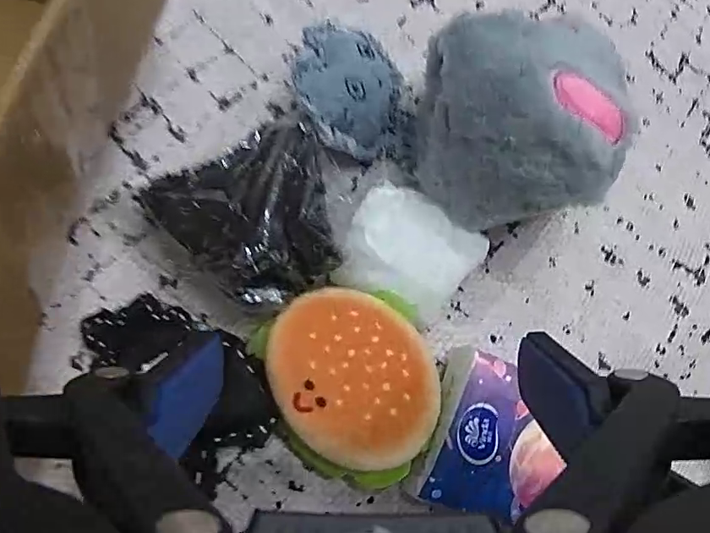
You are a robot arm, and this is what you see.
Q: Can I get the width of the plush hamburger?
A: 0.047 metres
